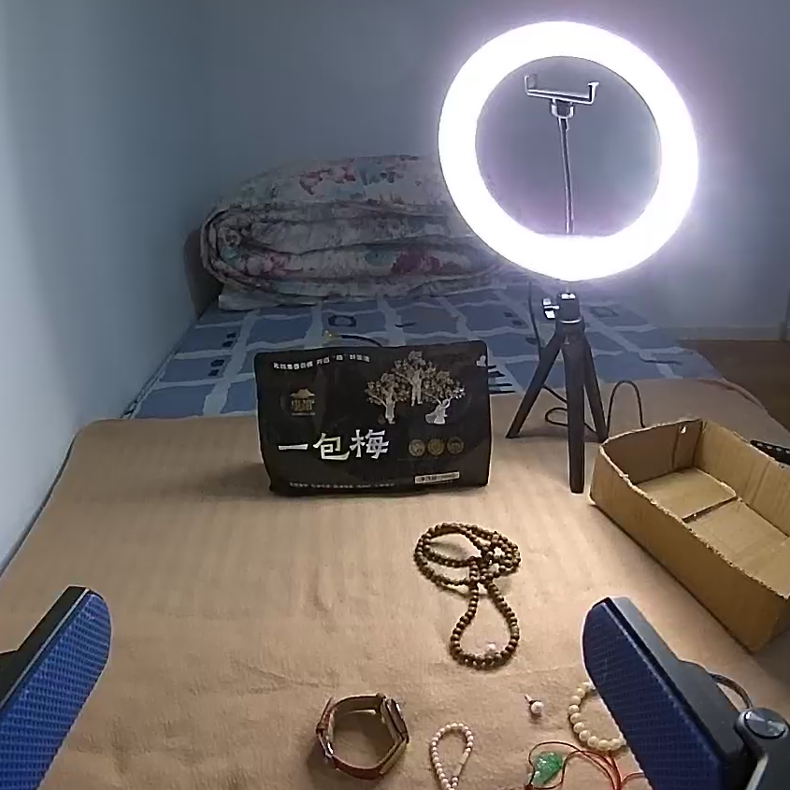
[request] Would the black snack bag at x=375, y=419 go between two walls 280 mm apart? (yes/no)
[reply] Yes.
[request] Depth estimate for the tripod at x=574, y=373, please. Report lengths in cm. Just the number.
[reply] 57
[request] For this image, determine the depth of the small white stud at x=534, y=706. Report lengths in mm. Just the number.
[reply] 346
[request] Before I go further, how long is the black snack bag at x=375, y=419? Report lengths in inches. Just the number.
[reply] 9
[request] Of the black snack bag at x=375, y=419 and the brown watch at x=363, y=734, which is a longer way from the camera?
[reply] black snack bag
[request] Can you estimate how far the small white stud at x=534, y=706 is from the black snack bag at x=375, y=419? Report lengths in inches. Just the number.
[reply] 13
